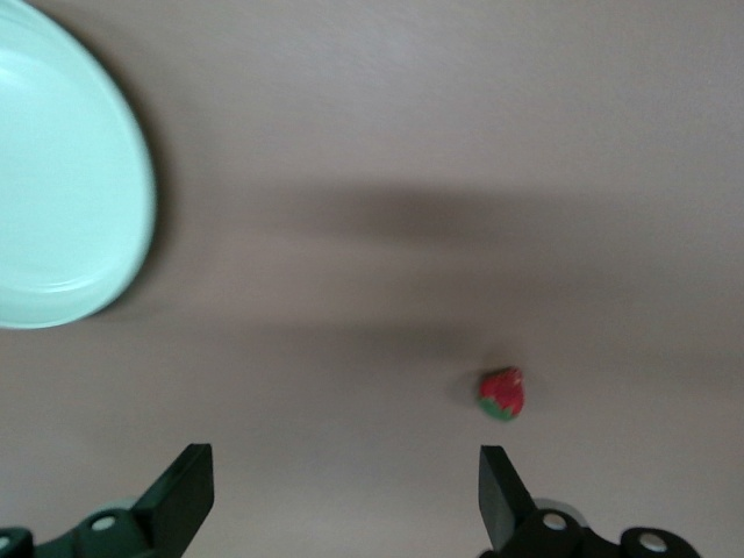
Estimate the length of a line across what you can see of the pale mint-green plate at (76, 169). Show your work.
Real span ≈ 16.0 cm
Opposite edges: (77, 42), (77, 319)
Span in the image = 319 - 42 = 277 px
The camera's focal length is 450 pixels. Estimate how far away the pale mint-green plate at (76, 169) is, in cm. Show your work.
Depth = focal length * real span / span in the image = 450 * 16.0 / 277 = 26.0 cm
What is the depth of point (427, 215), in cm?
27.6
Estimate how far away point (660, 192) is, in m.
0.266
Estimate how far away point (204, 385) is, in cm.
32.6
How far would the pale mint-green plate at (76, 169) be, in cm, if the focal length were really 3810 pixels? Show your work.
Depth = focal length * real span / span in the image = 3810 * 16.0 / 277 = 220.1 cm
